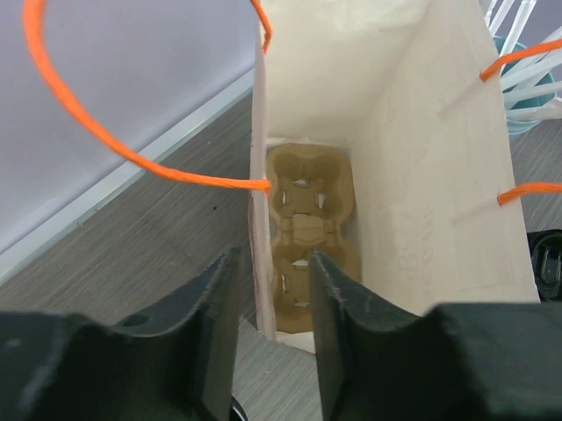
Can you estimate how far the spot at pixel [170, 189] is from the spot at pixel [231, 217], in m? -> About 0.08 m.
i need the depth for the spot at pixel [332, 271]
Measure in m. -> About 0.11 m.
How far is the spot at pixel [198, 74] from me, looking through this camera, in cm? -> About 43 cm.
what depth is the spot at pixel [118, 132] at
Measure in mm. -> About 396 mm.
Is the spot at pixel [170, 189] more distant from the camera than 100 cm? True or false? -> False.
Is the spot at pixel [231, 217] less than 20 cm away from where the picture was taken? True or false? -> False.
